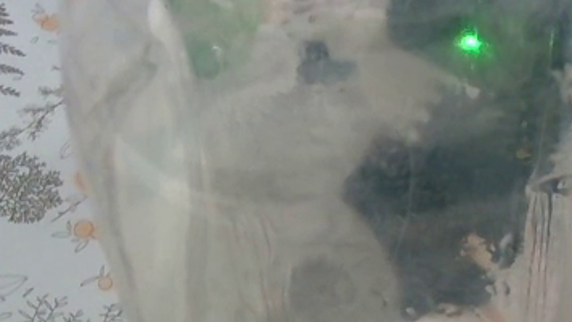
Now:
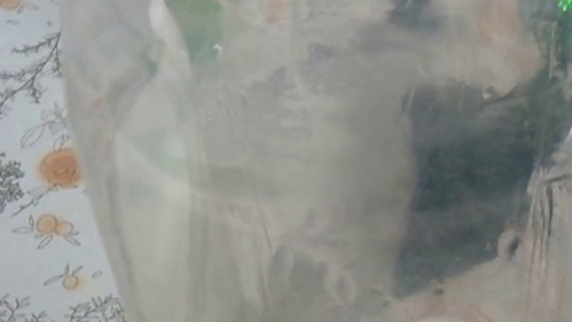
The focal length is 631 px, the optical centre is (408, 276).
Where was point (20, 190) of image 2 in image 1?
[59, 198]
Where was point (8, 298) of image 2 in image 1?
[48, 298]
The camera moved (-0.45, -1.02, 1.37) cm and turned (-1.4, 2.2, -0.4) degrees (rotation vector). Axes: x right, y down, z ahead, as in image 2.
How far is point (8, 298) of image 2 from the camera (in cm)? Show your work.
Match in image 1: (48, 298)
Lens distortion: small
Corrected for the turn = (48, 298) rotated by (1.4, -2.2, 0.4) degrees = (15, 280)
Parallax in y = 280 - 298 = -18 px
Pixels from centre = 280 - 276 = 4 px
Depth = (focal length * move down - pixels from centre * move ahead) / parallax = (631 * (-1.02) - 4 * 1.37) / (-18) = (-643.62 - 5.48) / (-18) = -649.1 / (-18) = 36.1 cm
